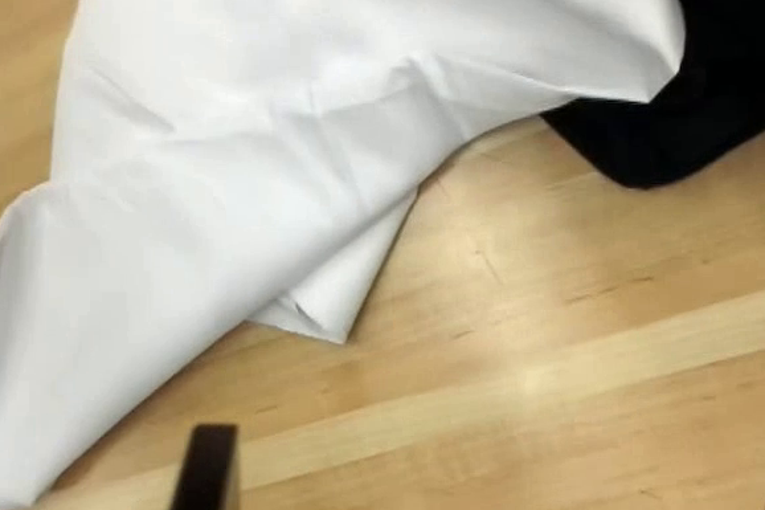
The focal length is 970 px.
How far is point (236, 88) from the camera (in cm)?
50.6
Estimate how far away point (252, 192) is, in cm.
49.5
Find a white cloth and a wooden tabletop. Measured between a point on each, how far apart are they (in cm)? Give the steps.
White cloth: pixel (228, 178), depth ~ 50.1 cm
Wooden tabletop: pixel (545, 484), depth ~ 50.5 cm
Gap in the image plane ~ 22.9 cm
Depth gap = 50.5 - 50.1 = 0.4 cm
Total distance = sqrt(gap in the image plane**2 + depth gap**2) = sqrt(22.9**2 + 0.4**2) = 22.9 cm
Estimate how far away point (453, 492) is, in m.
0.521
